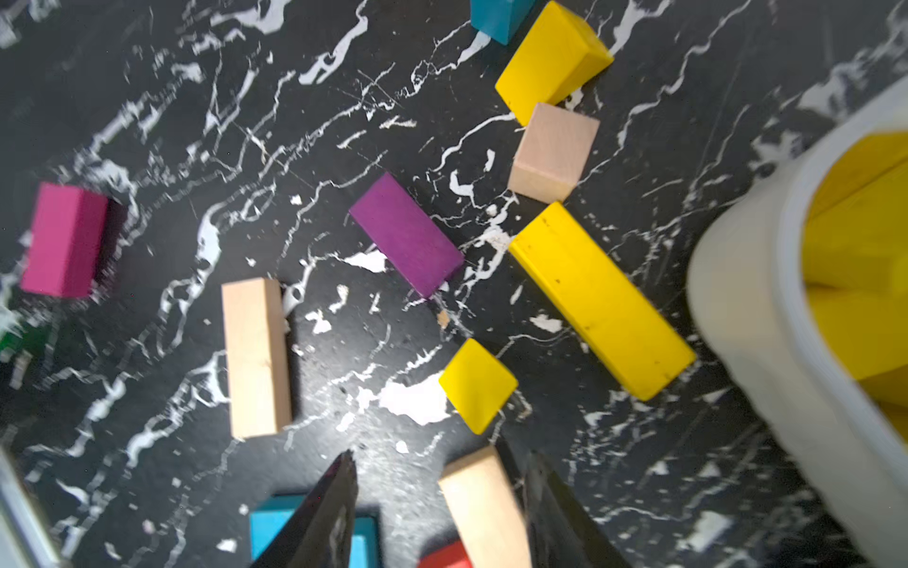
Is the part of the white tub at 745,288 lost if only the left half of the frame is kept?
yes
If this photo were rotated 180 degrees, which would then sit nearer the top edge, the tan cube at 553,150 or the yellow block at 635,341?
the yellow block
